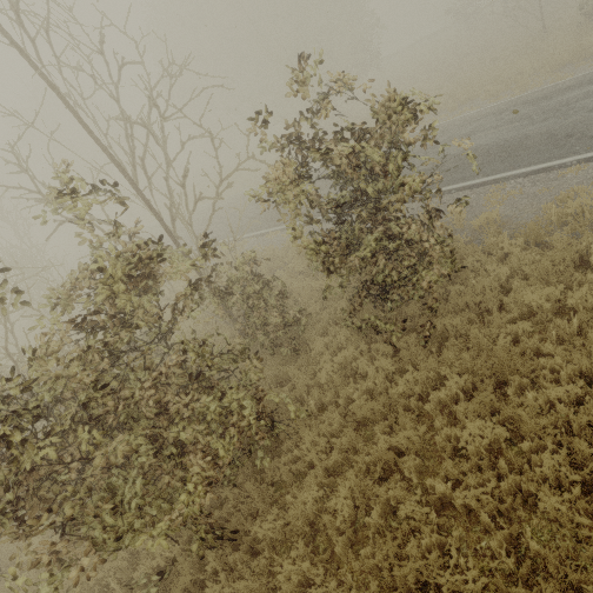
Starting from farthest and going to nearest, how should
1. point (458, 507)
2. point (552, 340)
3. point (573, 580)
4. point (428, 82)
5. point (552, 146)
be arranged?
point (428, 82)
point (552, 146)
point (552, 340)
point (458, 507)
point (573, 580)

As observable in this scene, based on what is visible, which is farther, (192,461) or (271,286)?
(271,286)

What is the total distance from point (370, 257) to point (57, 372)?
4608 millimetres

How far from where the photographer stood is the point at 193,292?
6.41 m

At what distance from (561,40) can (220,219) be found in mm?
20767

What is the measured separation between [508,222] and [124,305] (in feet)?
29.5

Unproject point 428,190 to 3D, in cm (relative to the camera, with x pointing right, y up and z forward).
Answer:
(217, 174, 590)

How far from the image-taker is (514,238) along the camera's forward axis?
27.2 ft

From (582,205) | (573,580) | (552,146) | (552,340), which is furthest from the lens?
(552,146)

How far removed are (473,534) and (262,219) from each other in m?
16.5

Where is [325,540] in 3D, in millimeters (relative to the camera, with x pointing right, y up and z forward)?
(475, -3783, 6015)

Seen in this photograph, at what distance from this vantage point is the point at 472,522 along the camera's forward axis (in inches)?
201

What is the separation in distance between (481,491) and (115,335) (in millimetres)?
5135

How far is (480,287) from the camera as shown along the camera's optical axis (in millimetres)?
7720

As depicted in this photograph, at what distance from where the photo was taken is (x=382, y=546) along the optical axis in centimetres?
539

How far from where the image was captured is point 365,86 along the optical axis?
5.29 metres

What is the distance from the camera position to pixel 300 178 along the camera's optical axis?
589cm

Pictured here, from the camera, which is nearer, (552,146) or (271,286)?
(271,286)

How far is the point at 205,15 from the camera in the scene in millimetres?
29819

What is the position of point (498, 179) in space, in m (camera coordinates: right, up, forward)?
(6.17, 3.58, 10.87)

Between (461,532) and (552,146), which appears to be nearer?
(461,532)

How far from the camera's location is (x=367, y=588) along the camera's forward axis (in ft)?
17.2
